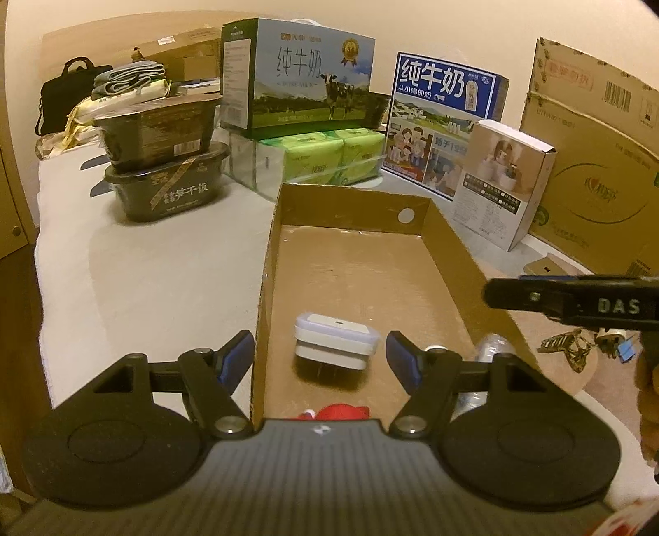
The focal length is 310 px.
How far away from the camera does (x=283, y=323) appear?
285mm

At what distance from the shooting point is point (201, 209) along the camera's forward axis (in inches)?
17.90

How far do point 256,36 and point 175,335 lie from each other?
40.5cm

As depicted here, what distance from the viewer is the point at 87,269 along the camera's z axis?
31.2cm

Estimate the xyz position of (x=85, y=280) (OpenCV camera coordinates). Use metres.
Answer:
(-0.292, 0.023, 0.296)

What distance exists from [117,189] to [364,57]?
49.4 centimetres

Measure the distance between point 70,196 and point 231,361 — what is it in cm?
62.0

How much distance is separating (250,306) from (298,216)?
163 mm

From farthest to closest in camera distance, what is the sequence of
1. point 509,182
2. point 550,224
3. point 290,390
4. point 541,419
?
1. point 550,224
2. point 509,182
3. point 290,390
4. point 541,419

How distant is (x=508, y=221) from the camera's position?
433 mm

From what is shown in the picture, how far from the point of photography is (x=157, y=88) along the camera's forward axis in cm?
80.8

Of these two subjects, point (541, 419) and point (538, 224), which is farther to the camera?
point (538, 224)

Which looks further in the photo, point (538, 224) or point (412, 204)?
point (538, 224)

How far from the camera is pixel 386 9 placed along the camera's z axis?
1018 millimetres

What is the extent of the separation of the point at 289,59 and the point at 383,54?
3.382 ft

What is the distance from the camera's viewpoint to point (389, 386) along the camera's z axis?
0.793 feet

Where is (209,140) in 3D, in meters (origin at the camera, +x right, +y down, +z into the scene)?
(-0.177, -0.189, 0.433)

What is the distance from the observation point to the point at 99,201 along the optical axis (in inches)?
17.68

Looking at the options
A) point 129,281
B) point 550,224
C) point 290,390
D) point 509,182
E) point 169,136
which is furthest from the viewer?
point 550,224

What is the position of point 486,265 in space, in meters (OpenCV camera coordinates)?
(0.242, 0.006, 0.410)

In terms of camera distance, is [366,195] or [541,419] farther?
[366,195]

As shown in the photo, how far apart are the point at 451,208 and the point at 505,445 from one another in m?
0.569

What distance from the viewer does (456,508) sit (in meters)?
0.035
